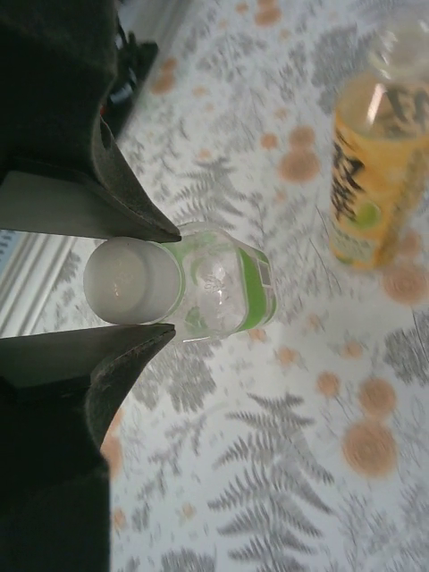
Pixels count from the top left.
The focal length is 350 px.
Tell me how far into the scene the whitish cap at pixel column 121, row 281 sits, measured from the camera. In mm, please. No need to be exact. 125
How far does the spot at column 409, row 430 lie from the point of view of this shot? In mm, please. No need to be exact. 275
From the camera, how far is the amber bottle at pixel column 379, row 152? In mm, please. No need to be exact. 190
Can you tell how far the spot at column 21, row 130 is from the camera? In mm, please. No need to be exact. 49
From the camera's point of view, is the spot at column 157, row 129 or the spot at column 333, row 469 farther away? spot at column 157, row 129
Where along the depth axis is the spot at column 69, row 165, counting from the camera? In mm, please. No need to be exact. 52
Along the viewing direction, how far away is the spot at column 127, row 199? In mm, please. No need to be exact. 90
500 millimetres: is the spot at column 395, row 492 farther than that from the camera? no
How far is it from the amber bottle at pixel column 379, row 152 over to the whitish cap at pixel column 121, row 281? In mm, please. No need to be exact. 156
